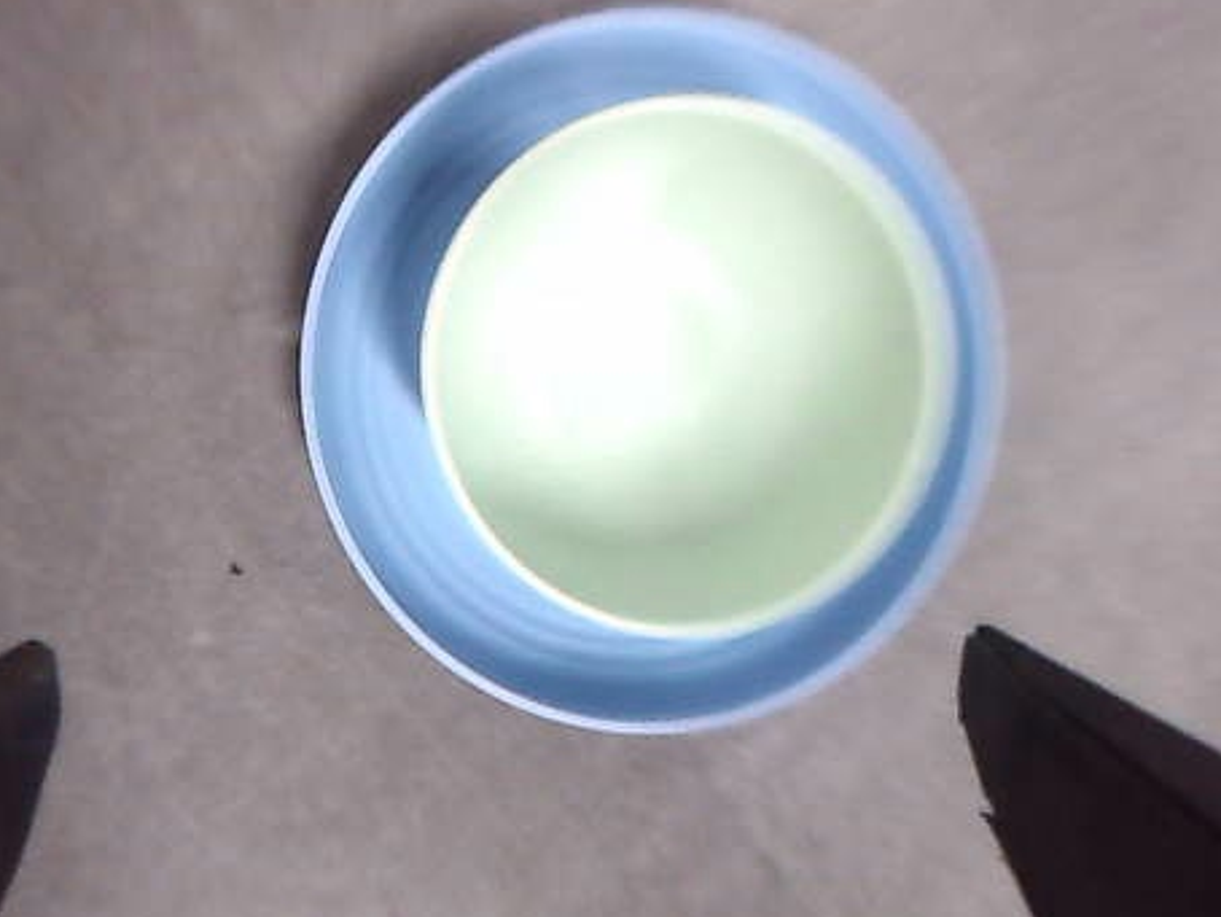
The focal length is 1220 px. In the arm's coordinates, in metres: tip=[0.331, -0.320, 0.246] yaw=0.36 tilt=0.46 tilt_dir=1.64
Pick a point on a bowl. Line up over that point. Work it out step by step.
Bowl: pixel (689, 367)
Where the gripper would land: (411, 546)
Gap right in the picture ≈ 0.083 m
Gap up in the picture ≈ 0.051 m
Picture right, in the arm's axes = (cos(yaw), sin(yaw)) = (cos(0.36), sin(0.36)) = (0.936, 0.352)
Picture up, in the arm's axes = (-sin(yaw), cos(yaw)) = (-0.352, 0.936)
Move = gap right × picture right + gap up × picture up = 0.083 × (0.936, 0.352) + 0.051 × (-0.352, 0.936) = (0.060, 0.077) m
Goal = tip + move = (0.331, -0.320) + (0.060, 0.077) = (0.391, -0.243) m
Length of the move = √(0.060² + 0.077²) = 0.098 m
Lined up to begin with (within 0.02 m)? 0.098 ≥ 0.02, so no
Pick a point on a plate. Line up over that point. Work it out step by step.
Plate: pixel (380, 291)
Where the gripper would land: (411, 546)
Gap right in the picture ≈ -0.009 m
Gap up in the picture ≈ 0.071 m
Picture right, in the arm's axes = (cos(yaw), sin(yaw)) = (cos(0.36), sin(0.36)) = (0.936, 0.352)
Picture up, in the arm's axes = (-sin(yaw), cos(yaw)) = (-0.352, 0.936)
Move = gap right × picture right + gap up × picture up = -0.009 × (0.936, 0.352) + 0.071 × (-0.352, 0.936) = (-0.033, 0.063) m
Goal = tip + move = (0.331, -0.320) + (-0.033, 0.063) = (0.298, -0.257) m
Length of the move = √((-0.033)² + 0.063²) = 0.071 m
Lined up to begin with (within 0.02 m)? 0.071 ≥ 0.02, so no
